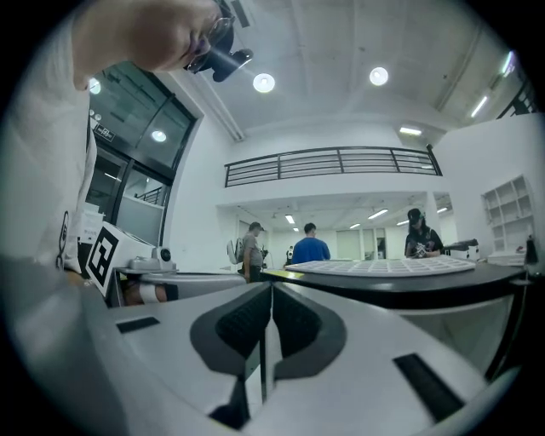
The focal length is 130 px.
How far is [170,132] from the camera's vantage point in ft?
6.92

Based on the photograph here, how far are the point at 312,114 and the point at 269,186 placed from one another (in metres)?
2.79

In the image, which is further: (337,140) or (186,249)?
(337,140)

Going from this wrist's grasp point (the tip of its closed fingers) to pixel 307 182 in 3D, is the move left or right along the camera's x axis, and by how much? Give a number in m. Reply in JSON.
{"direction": "right", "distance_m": 0.748}

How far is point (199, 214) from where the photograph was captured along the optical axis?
8.965ft

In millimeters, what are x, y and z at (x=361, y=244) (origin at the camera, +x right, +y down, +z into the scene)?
(4469, 1373, 5816)

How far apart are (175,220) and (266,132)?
3749 mm

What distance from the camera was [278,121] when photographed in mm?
3524

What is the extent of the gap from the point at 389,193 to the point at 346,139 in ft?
6.38

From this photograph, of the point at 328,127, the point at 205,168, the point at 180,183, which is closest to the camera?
the point at 180,183

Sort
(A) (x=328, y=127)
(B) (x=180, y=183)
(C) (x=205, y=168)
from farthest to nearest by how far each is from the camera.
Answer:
(A) (x=328, y=127)
(C) (x=205, y=168)
(B) (x=180, y=183)

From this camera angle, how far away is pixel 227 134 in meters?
3.80

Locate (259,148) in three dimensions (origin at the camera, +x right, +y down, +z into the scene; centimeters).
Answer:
(-49.2, -217.2, 366.8)

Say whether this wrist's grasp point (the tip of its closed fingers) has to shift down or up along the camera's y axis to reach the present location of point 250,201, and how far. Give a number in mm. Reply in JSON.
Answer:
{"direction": "up", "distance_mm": 467}

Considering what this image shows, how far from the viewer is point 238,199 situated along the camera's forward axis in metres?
3.14

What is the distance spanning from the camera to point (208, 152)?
2.96 meters

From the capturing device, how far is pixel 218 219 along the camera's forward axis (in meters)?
3.41

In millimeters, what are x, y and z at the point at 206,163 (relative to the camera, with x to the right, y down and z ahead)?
(-1773, -1408, 2925)

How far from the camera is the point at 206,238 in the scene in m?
2.92

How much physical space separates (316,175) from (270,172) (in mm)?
1226

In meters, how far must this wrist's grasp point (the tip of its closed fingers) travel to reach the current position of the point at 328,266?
0.23

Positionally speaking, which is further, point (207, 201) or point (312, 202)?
point (312, 202)

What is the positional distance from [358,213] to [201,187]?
5.28m

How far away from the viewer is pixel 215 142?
3232 mm

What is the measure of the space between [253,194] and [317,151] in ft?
6.76

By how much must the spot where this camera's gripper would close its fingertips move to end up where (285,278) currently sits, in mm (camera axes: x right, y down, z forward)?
(26, 56, 113)

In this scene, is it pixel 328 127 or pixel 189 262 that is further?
pixel 328 127
